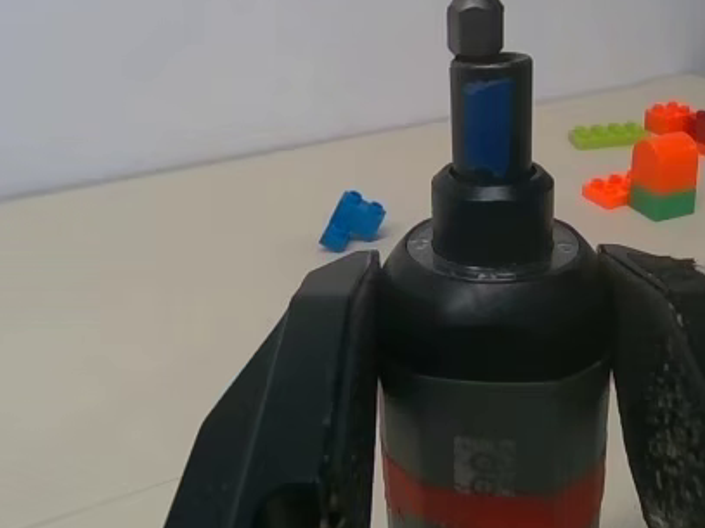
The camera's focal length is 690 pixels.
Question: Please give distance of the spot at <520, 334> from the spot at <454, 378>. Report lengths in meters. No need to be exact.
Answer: 0.01

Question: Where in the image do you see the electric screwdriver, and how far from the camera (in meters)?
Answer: <489, 381>, 0.08 metres

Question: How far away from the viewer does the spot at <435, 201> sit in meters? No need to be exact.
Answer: 0.09

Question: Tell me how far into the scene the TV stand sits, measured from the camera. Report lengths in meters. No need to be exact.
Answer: Not in frame.

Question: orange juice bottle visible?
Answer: No.

